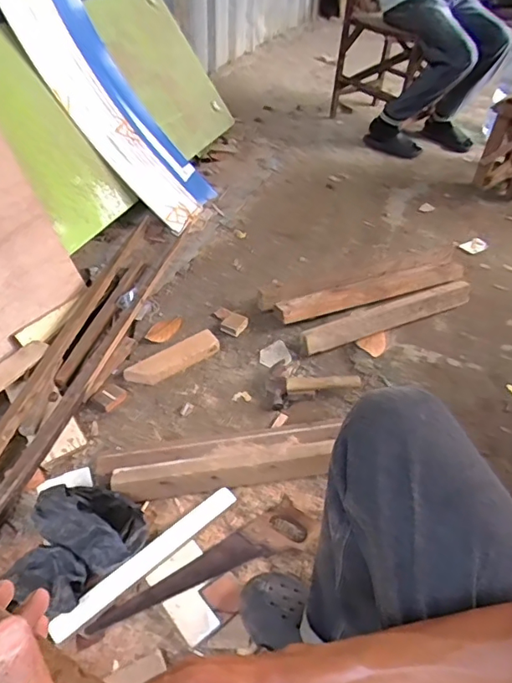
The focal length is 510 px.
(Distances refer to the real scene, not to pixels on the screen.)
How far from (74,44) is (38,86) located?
201mm

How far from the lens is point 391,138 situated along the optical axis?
2236 mm

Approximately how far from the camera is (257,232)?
5.505 ft

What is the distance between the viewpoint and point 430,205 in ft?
6.252

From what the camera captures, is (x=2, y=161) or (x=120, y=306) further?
(x=120, y=306)

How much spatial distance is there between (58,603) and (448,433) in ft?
2.044

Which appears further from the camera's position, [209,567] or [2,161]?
[2,161]

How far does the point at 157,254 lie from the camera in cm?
155.9

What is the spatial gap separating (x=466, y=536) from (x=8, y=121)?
141.4cm

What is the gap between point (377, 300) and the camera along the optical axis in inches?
55.33

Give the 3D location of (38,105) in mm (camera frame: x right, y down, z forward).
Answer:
(-591, -641, 1389)

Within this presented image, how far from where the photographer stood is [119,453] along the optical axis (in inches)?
39.99

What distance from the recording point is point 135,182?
1584mm

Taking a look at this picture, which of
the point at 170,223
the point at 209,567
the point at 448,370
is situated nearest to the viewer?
the point at 209,567

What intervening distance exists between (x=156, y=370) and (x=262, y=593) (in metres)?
0.555

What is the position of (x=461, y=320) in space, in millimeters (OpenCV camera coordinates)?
(572, -57, 1427)

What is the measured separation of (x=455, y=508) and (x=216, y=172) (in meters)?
1.665

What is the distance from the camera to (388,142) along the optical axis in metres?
2.252

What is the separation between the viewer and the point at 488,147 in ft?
7.040

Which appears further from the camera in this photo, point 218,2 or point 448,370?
point 218,2

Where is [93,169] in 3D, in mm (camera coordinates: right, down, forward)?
(-478, -505, 1505)

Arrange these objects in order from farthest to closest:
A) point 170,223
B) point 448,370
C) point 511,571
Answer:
point 170,223, point 448,370, point 511,571

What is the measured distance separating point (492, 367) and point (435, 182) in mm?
995
